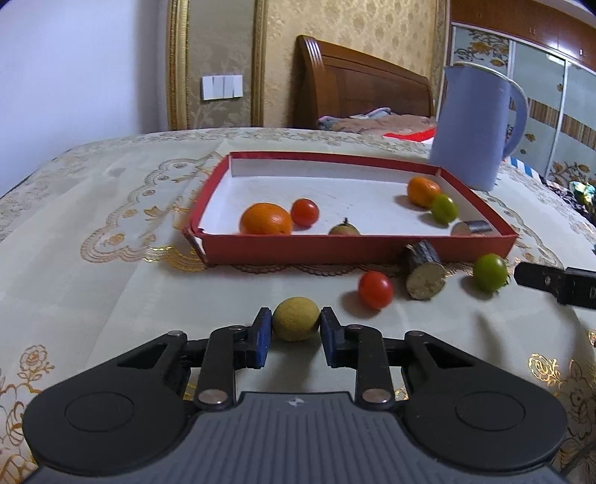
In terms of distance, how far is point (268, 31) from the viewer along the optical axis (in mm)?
908

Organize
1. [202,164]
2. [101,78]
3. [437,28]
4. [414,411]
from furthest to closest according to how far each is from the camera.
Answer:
[437,28] > [101,78] > [202,164] > [414,411]

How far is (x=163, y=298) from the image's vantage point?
18.2 cm

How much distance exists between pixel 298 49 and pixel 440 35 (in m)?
2.209

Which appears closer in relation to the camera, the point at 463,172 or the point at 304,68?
the point at 463,172

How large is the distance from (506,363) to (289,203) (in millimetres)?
265

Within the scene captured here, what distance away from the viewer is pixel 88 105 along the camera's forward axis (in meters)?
0.618

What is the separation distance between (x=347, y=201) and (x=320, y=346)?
20.3 centimetres

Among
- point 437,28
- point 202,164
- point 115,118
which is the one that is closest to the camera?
point 202,164

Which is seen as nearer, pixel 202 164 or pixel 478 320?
pixel 478 320

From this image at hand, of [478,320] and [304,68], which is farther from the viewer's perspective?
[304,68]

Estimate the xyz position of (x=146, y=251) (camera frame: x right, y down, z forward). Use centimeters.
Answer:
(-13.0, 0.4, 22.0)

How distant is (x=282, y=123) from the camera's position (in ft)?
3.971

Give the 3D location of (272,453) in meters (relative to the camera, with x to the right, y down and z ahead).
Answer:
(-0.004, 0.040, 0.043)

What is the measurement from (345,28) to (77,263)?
1.665m

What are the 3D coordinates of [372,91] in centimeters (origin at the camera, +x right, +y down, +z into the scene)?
(46.9, -94.4, 145.7)

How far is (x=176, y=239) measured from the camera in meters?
0.236

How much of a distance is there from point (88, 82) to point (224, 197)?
78.3cm

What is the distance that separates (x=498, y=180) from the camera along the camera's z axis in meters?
0.504

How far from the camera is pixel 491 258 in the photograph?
201mm

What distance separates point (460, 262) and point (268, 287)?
0.187 meters

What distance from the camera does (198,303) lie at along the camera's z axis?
0.602ft

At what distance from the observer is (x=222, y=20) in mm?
720
